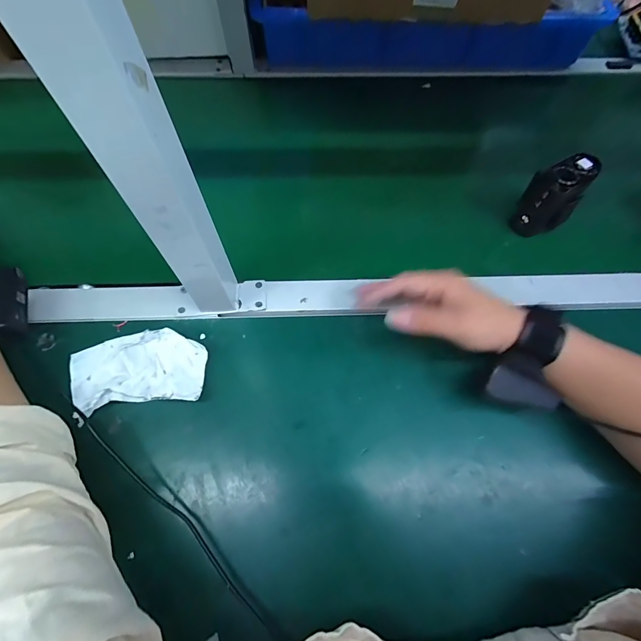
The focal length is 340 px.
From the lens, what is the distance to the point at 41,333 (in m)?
0.367

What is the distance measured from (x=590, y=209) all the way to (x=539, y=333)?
1.272 ft

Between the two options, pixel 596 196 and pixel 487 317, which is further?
pixel 596 196

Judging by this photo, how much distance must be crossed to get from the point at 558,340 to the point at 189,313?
36.0 centimetres

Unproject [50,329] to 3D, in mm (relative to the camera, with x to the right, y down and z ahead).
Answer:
(-293, 10, 368)

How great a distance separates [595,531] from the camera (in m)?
0.293

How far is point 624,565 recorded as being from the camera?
0.280 meters

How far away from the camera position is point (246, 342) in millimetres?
367

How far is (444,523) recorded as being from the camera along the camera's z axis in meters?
0.323

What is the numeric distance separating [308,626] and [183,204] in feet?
1.124

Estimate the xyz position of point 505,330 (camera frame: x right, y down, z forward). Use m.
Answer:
(0.159, 0.009, 0.290)

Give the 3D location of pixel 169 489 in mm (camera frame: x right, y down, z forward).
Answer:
(-137, 153, 308)

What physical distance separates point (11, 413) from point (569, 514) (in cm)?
45.9

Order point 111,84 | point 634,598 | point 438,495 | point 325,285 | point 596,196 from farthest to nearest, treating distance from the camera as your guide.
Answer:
point 596,196 → point 325,285 → point 438,495 → point 634,598 → point 111,84

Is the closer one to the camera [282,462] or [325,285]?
[282,462]

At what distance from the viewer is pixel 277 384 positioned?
364 mm

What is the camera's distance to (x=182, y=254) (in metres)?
0.278

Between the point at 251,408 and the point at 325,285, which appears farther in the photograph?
the point at 325,285

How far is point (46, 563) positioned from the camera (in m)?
0.182

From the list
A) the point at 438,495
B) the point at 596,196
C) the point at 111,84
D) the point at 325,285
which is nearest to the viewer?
the point at 111,84

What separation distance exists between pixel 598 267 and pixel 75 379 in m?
0.793

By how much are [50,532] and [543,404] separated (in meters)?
0.382

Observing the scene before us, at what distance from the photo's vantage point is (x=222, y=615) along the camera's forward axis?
0.885ft
